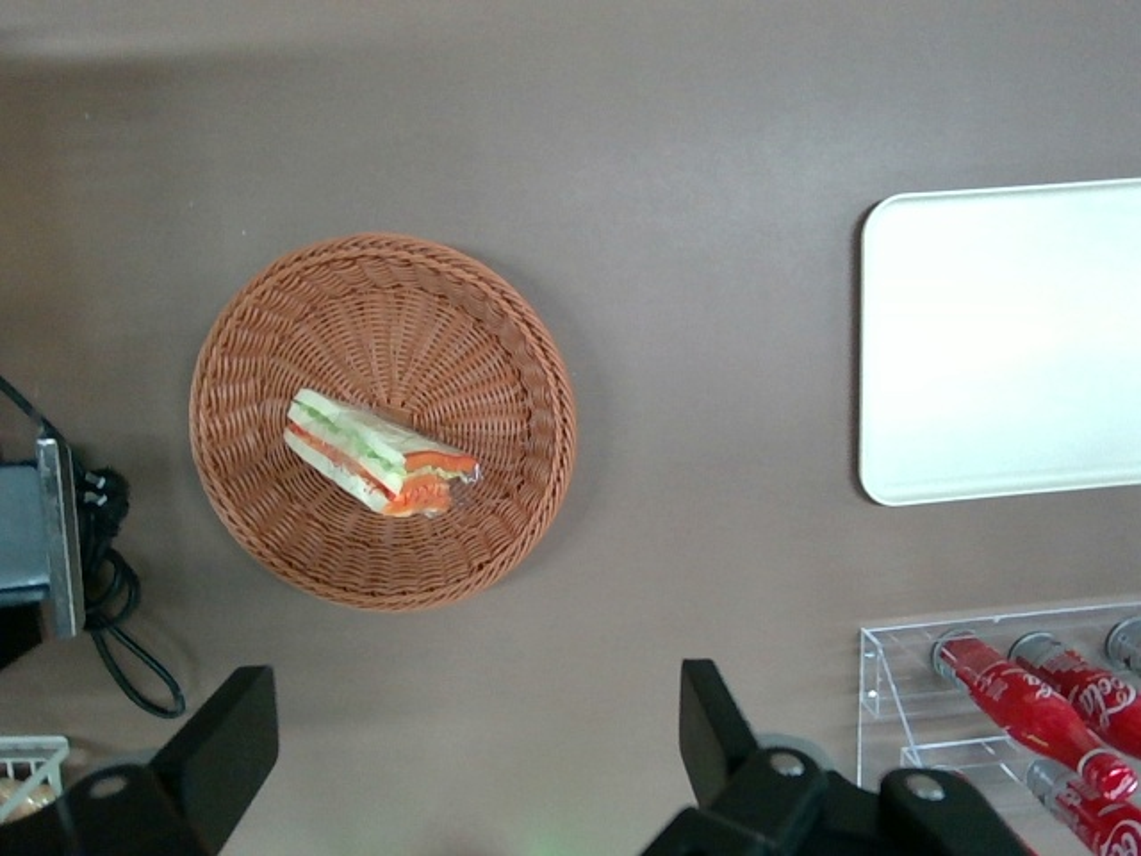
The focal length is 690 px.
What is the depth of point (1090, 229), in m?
0.59
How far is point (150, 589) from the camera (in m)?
0.60
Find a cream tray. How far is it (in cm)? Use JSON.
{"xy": [1008, 339], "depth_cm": 60.1}
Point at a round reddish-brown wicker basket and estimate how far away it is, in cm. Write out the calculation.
Location: (384, 288)
Edges: (189, 421), (576, 421)
Apparent size = 576 - 189 = 387 px
Actual size ~ 29.7 cm
Depth = focal length * actual size / apparent size = 690 * 29.7 / 387 = 53.0 cm
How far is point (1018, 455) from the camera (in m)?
0.62
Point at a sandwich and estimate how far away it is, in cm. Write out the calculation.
Location: (380, 453)
Edges: (359, 500), (392, 423)
Apparent size = sqrt((392 - 359)**2 + (500 - 423)**2) = 84 px
Actual size ~ 6.5 cm
Depth = focal length * actual size / apparent size = 690 * 6.5 / 84 = 53.4 cm
